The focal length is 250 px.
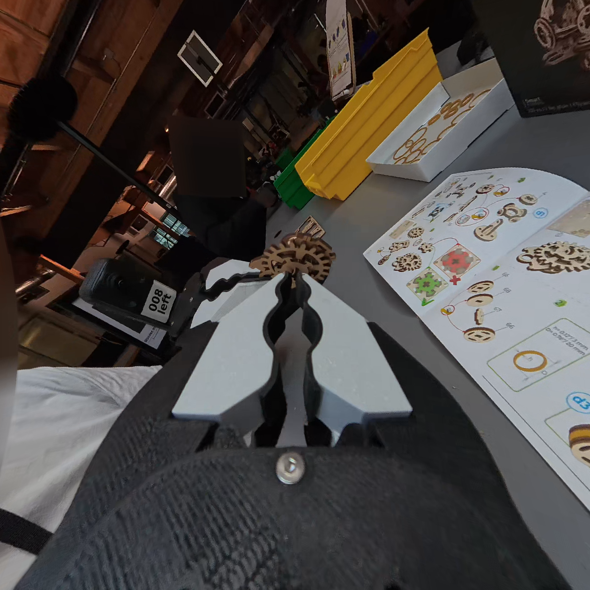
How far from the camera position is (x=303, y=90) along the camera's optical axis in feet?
16.331

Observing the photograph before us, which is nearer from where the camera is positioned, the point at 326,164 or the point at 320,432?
the point at 320,432

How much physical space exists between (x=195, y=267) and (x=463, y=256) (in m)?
1.352

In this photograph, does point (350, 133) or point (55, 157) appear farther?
point (55, 157)

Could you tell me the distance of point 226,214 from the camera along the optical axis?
1.070 m

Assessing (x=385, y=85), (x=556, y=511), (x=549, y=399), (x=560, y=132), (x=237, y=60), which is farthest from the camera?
(x=237, y=60)

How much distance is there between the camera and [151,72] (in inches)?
154.91

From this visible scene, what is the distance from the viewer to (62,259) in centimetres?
475.2

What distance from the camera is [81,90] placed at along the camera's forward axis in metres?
3.680

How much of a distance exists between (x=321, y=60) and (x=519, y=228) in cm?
622.6

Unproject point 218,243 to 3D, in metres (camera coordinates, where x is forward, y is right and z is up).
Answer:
(1.034, -0.320, 0.214)

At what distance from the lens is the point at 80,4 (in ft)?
8.317

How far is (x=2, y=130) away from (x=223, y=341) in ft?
16.975

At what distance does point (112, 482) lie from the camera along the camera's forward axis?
0.168 feet

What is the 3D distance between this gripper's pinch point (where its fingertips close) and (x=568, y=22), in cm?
27.5

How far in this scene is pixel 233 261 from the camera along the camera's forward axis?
0.703 ft

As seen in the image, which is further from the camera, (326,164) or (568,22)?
(326,164)

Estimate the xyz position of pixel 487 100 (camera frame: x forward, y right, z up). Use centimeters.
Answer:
(28.9, 22.5, 22.7)

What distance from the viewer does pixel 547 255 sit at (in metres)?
0.167

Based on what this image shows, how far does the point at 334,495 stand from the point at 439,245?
0.766 ft

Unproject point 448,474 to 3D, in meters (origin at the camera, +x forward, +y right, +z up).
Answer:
(0.052, 0.033, -0.038)

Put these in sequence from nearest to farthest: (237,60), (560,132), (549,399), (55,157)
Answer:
(549,399) → (560,132) → (55,157) → (237,60)

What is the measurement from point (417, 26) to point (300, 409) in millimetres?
3918

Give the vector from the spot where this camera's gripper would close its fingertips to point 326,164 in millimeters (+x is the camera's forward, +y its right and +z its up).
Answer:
(325, 62, 239)

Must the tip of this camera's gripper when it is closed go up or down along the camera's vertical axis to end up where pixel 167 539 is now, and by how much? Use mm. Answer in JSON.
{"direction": "down", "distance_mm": 54}

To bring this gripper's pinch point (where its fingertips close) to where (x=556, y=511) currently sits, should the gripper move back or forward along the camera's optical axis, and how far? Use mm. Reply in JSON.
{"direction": "back", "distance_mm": 46}
